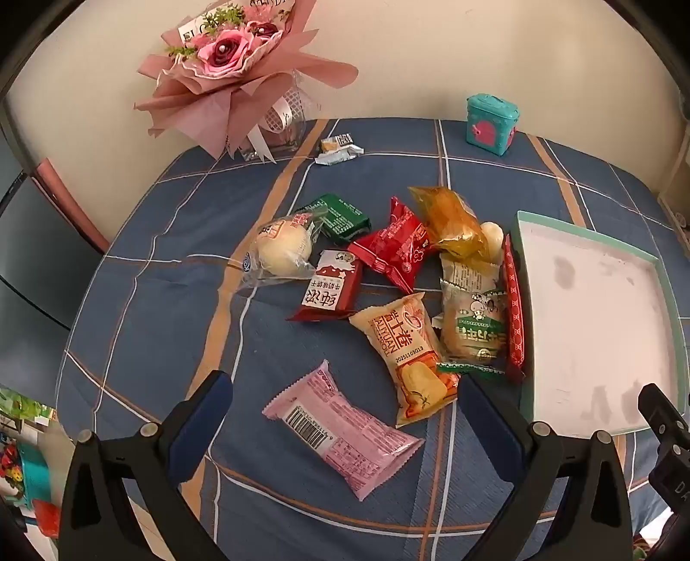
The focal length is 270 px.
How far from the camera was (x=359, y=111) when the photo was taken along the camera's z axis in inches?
18.13

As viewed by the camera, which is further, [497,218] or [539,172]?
[539,172]

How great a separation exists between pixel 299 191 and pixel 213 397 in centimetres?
34.3

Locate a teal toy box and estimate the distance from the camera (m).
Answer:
[492, 125], 0.308 m

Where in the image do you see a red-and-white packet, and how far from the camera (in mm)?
(330,287), 251 mm

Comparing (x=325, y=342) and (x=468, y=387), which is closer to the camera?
(x=468, y=387)

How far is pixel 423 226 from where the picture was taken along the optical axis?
0.801 ft

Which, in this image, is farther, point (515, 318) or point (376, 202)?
point (376, 202)

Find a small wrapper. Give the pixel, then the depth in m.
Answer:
(338, 149), 0.368 m

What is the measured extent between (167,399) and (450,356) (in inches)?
12.05

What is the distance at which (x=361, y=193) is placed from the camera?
342mm

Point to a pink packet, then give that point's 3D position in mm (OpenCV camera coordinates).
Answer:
(342,429), at (-1, 100, 182)

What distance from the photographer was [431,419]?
0.200 metres

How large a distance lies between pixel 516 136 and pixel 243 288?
1.847ft

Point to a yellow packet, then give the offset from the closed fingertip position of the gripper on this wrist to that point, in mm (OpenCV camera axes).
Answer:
(409,345), offset (51, 3, 67)

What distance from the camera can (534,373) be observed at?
0.556 feet

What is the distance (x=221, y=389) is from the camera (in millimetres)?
88

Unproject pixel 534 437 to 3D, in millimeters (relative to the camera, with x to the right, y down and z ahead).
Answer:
(55, 41, 54)

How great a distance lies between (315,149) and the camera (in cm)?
42.3

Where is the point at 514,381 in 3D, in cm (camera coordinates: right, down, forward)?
(14.7, 7.3, 18.7)

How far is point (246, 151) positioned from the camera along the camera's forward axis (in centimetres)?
42.9

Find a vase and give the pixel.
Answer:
(228, 74)

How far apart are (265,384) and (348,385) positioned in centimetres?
8.2
